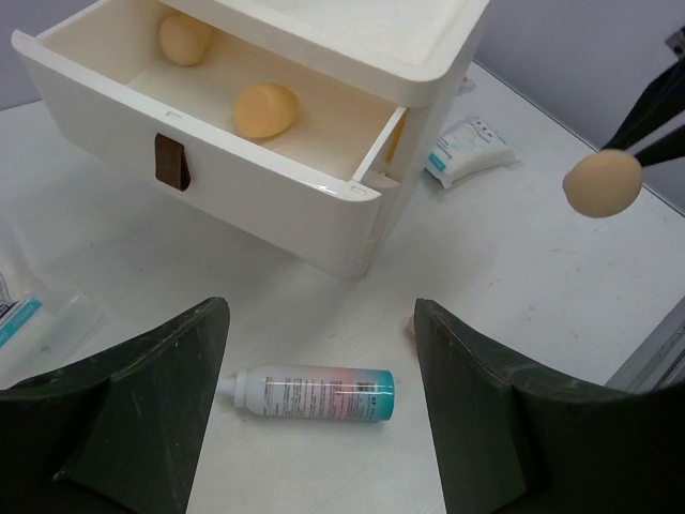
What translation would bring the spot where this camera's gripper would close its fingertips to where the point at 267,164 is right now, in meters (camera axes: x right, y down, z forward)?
(-0.034, -0.073, 0.093)

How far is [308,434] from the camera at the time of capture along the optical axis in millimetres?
377

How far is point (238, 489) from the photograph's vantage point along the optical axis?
0.35m

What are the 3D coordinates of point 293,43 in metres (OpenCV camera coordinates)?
(-0.028, -0.148, 0.285)

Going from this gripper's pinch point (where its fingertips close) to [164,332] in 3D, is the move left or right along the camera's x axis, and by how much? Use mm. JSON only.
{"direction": "left", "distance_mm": 39}

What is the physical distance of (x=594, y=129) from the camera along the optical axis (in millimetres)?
709

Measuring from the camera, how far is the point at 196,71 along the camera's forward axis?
0.38 metres

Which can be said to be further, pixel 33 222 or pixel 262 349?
pixel 33 222

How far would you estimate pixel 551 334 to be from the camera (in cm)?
47.0

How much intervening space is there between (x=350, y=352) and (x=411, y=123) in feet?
0.75

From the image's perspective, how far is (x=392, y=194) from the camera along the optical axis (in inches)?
14.23

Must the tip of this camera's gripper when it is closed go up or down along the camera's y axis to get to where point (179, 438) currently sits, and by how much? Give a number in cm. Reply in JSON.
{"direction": "down", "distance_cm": 2.9}

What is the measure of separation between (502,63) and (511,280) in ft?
1.63

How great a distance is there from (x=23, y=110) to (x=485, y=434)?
67.5 centimetres

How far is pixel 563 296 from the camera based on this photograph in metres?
0.50

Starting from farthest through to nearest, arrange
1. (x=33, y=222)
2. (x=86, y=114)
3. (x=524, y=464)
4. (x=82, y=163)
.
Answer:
(x=82, y=163) > (x=33, y=222) > (x=86, y=114) > (x=524, y=464)

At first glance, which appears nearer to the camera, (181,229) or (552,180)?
(181,229)

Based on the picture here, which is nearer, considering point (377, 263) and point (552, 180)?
point (377, 263)

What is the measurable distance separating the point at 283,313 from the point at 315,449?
0.447 ft

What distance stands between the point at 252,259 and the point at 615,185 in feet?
1.14

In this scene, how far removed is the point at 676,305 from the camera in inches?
20.41

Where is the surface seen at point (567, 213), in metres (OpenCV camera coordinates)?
(0.324, -0.066, 0.580)

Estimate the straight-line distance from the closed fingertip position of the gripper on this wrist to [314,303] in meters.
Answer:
0.30

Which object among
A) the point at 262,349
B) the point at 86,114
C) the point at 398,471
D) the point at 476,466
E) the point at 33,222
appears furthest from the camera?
the point at 33,222

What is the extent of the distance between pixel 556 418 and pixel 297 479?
35.1 centimetres

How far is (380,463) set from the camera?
373 mm

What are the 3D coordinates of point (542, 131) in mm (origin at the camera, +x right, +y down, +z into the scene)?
(337, -211, 676)
